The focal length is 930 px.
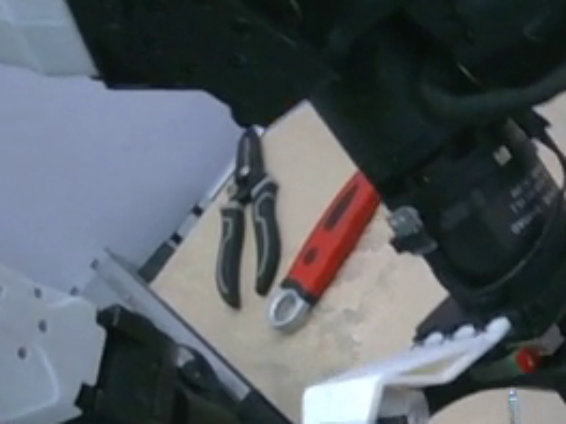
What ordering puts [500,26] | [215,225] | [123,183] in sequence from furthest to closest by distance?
1. [123,183]
2. [215,225]
3. [500,26]

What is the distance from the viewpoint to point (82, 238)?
85.9 centimetres

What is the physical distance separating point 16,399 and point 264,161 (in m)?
0.35

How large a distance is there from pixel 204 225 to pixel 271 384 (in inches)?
7.62

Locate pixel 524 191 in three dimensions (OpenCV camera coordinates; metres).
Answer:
(0.079, -0.008, 0.307)

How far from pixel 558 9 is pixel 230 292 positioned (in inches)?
19.37

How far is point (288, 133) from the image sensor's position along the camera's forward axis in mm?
798

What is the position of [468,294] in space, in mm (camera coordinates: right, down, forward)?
(63, 28, 318)

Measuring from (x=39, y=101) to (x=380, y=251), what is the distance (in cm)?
31.3

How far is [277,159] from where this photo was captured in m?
0.79

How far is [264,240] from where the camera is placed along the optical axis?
0.73 meters

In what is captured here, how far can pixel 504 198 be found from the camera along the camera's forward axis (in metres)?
0.30

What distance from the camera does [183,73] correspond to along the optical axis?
0.30m

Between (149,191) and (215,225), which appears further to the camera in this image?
(149,191)

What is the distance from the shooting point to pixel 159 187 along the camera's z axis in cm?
87.7

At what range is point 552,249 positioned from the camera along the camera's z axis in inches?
12.08

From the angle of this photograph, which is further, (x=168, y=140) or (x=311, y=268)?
(x=168, y=140)

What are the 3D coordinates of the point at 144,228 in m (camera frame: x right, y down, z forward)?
(-0.115, 0.016, 0.882)

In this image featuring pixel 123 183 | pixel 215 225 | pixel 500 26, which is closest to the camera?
pixel 500 26

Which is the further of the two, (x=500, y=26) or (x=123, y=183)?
(x=123, y=183)

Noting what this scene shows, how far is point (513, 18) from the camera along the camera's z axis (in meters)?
0.27

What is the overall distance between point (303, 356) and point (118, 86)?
0.36 m

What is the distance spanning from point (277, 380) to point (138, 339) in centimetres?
13.2
